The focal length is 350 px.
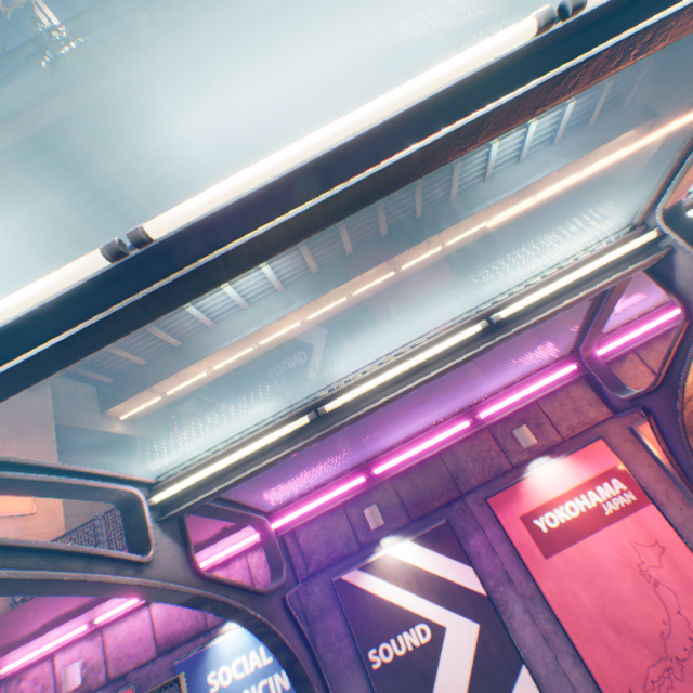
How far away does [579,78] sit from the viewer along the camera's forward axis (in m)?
1.82

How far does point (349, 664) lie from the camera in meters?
6.63

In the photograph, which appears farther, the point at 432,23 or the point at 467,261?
the point at 467,261

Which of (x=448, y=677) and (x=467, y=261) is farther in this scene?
(x=467, y=261)

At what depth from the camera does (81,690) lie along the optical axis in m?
7.34

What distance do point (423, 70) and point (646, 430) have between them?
11.3m

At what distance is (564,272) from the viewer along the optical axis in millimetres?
4367

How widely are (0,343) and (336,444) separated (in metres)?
6.87

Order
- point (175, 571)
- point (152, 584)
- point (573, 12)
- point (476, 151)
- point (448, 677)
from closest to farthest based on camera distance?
point (573, 12), point (152, 584), point (175, 571), point (448, 677), point (476, 151)

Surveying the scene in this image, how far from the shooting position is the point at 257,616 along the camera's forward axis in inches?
195

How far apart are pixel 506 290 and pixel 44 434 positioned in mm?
31762

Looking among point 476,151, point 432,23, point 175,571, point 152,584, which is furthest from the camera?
point 476,151

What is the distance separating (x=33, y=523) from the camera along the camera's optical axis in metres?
10.2

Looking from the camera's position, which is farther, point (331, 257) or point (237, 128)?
point (331, 257)

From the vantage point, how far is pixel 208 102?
8.95 m

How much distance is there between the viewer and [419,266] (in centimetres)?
1688

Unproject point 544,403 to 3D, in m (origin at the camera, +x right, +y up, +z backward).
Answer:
(4.32, -1.24, -7.57)

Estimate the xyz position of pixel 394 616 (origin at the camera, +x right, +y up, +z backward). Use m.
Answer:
(0.92, -5.18, -6.65)

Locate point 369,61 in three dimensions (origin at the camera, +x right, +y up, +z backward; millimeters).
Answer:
(657, 8048, -9773)

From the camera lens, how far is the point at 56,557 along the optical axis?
2.94 metres

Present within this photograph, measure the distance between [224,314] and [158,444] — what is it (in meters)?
9.24

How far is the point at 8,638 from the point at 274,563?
7.24 metres

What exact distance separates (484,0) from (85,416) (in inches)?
785
